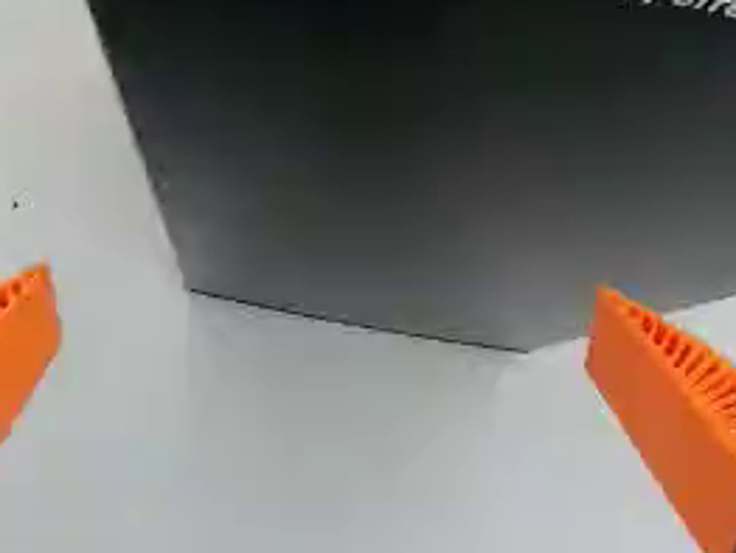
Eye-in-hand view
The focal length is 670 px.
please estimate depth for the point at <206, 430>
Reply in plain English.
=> The point at <206, 430> appears at a camera distance of 0.840 m.
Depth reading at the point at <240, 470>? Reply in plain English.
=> The distance from the camera to the point at <240, 470> is 0.839 m.
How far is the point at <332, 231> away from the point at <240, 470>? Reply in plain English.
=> Between the point at <332, 231> and the point at <240, 470>, the distance is 0.420 m.
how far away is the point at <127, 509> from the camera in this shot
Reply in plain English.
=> The z-distance from the camera to the point at <127, 509> is 0.808 m.
